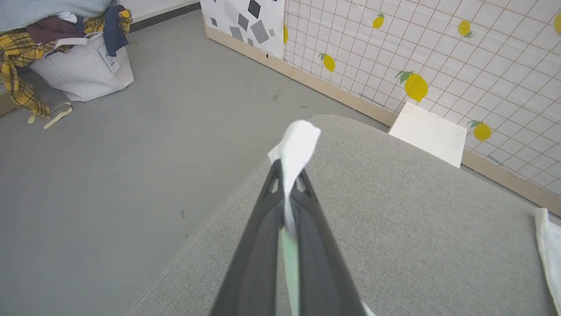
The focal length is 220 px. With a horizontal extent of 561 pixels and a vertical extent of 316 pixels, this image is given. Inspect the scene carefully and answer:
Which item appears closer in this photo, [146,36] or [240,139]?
[240,139]

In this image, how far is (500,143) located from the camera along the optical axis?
69.5 centimetres

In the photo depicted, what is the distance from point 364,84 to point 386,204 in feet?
2.33

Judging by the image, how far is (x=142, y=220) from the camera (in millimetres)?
663

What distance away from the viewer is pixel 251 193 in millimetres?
311

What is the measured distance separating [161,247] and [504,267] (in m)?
0.73

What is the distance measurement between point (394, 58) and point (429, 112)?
24.0 centimetres

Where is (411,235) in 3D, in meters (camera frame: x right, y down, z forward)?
(0.166, 0.106, 0.264)

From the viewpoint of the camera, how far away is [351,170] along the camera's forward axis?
0.33 meters

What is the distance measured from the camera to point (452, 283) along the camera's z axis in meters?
0.23

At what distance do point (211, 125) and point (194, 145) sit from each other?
11.3 cm

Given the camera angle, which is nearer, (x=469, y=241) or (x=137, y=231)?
(x=469, y=241)

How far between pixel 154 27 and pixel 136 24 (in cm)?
10.4

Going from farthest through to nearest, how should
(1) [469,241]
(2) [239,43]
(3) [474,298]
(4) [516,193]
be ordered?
(2) [239,43]
(4) [516,193]
(1) [469,241]
(3) [474,298]

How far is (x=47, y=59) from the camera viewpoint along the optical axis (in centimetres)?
78.2

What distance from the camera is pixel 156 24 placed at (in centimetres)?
144.5

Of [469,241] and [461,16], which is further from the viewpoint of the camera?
[461,16]

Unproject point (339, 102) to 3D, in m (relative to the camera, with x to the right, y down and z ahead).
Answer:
(0.288, -0.227, 1.013)

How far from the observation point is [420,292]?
222 millimetres

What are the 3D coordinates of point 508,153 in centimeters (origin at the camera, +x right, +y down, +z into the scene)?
(78.5, 1.1, 69.4)

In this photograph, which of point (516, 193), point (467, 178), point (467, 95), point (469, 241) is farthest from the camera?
point (516, 193)

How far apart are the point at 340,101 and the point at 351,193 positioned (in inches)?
30.78

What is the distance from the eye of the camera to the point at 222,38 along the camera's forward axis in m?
1.24
